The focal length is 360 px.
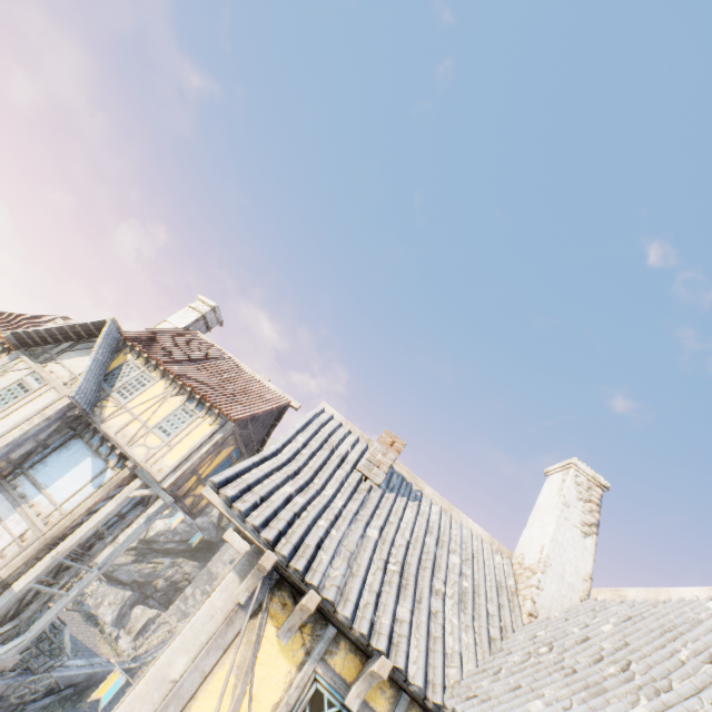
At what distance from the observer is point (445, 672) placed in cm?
418

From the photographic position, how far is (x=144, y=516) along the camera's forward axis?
40781mm

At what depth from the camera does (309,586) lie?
4.04 m

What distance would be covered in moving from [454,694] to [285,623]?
1.99 m

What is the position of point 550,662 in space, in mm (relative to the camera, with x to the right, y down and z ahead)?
(2245, 3545, 4117)

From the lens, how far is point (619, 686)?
10.5 feet

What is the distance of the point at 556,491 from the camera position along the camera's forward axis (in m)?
7.55

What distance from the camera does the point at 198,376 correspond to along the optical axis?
48.6 feet

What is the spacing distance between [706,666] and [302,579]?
388 centimetres

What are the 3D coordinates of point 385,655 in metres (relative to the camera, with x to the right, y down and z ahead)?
(0.32, 3.23, 3.83)

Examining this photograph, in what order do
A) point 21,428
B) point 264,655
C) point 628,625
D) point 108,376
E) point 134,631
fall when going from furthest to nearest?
point 134,631 > point 108,376 > point 21,428 > point 628,625 > point 264,655

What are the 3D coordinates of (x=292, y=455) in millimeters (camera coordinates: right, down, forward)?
(-1058, 1646, 5887)

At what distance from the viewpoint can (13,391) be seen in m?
12.8

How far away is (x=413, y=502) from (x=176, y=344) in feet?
45.0

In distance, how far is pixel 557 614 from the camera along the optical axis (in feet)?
19.0

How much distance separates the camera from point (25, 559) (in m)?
10.4

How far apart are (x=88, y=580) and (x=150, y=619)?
33390mm

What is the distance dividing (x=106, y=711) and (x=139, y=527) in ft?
37.7

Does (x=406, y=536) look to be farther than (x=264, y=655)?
Yes

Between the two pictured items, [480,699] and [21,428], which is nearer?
[480,699]

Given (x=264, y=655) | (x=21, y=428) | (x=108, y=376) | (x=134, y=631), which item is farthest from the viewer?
(x=134, y=631)

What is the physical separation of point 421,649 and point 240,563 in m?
2.37

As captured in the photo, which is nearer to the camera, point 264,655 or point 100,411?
point 264,655
